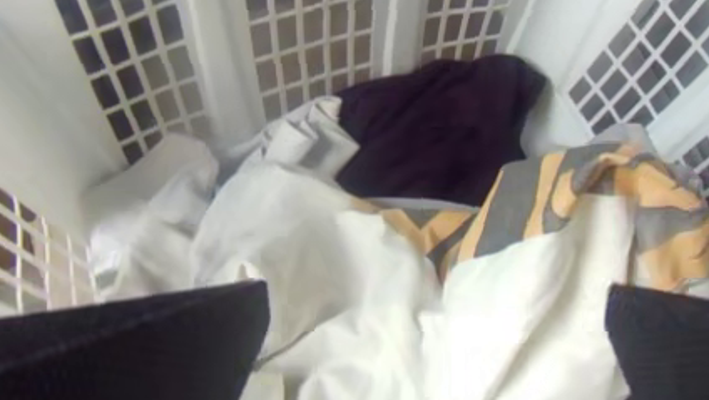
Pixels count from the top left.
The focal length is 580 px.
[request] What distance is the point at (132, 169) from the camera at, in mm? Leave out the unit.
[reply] 462
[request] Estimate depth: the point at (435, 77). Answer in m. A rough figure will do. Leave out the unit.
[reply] 0.50
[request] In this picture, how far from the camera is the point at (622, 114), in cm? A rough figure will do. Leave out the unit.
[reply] 46
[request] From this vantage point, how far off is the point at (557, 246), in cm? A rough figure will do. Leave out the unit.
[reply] 26
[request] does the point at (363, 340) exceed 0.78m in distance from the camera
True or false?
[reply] False.
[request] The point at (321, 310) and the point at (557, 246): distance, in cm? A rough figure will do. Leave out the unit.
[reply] 17
